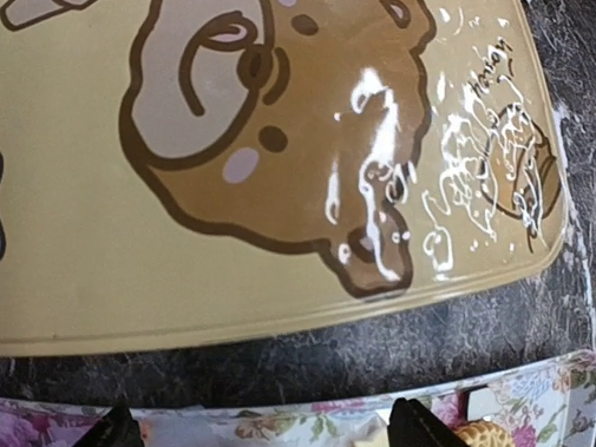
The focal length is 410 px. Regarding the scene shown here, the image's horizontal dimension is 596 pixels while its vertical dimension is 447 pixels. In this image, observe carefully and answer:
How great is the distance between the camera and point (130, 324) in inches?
2.61

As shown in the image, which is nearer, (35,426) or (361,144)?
(361,144)

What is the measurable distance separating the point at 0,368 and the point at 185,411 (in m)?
0.071

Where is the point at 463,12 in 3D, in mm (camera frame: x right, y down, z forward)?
(48, -59, 98)

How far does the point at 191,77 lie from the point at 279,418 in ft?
0.355

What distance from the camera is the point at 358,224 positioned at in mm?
83

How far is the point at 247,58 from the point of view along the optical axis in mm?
80

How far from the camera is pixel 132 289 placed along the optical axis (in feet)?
0.222

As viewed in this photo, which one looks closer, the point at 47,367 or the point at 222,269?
the point at 222,269

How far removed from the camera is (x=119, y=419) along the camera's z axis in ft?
0.262

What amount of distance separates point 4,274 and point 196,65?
0.185 ft

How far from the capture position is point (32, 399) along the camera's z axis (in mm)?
112

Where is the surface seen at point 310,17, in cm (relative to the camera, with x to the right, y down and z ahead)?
(0.4, -4.8, 8.6)

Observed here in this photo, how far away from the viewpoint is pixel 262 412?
0.117 m

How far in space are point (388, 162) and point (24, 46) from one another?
84mm

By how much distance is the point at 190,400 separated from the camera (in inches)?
5.03

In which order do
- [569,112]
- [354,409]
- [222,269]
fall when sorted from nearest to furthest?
[222,269] < [354,409] < [569,112]

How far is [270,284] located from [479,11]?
0.320 ft

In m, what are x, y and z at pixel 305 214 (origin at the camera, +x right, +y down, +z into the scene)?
(0.001, -0.002, 0.080)

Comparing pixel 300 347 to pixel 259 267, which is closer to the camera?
pixel 259 267

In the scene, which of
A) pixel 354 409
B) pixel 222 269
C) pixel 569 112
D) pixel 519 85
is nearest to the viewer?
pixel 222 269

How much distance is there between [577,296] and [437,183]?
149mm

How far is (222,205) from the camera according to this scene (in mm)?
75
